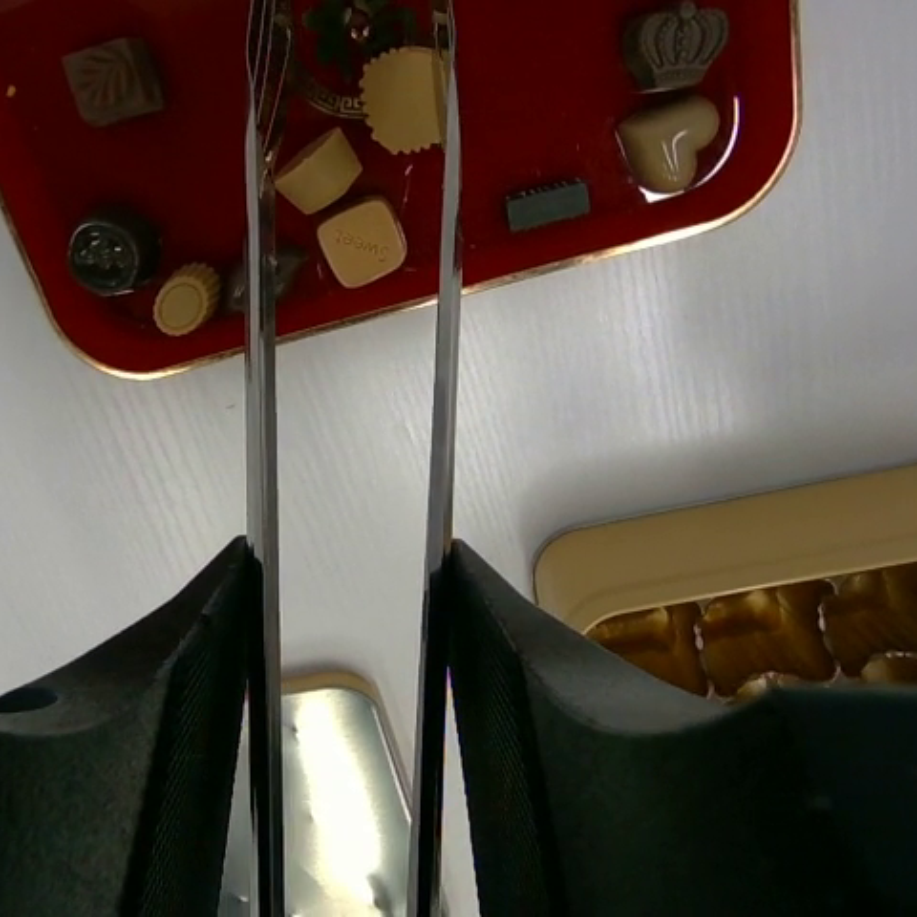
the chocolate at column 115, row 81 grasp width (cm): 2.5
